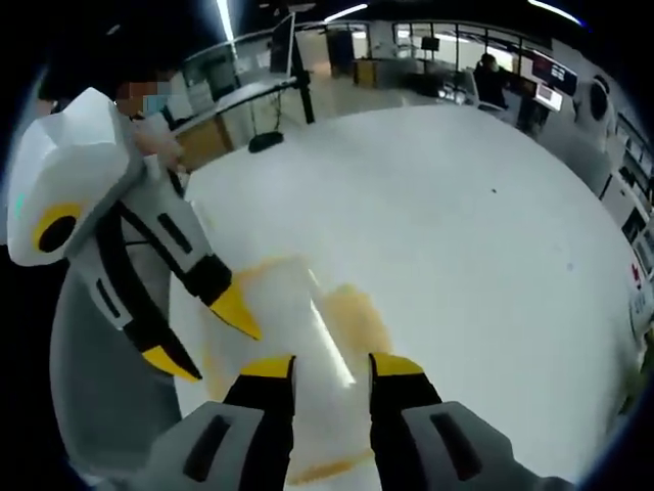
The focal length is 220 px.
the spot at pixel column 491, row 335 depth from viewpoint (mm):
179
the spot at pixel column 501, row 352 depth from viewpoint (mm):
164
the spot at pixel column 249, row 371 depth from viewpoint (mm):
83
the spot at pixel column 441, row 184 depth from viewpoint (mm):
335
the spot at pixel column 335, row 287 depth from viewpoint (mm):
245
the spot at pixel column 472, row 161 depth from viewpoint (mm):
380
